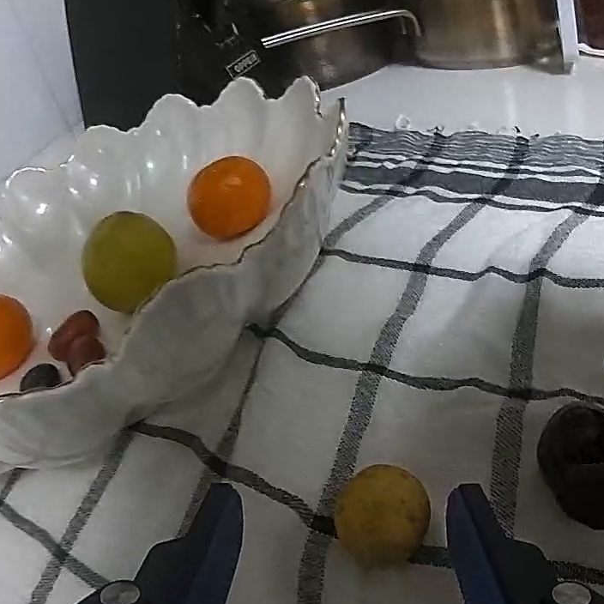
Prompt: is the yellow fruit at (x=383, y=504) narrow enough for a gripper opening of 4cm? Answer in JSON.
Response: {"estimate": true}

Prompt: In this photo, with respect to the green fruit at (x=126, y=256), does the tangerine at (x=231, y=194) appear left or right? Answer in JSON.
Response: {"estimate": "right"}

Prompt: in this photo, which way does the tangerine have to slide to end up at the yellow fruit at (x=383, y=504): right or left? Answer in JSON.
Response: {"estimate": "right"}

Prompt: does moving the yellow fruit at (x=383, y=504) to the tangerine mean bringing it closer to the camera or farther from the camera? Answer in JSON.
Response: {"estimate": "farther"}

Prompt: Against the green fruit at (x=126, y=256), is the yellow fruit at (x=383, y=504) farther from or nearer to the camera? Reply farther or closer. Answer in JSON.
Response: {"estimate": "closer"}

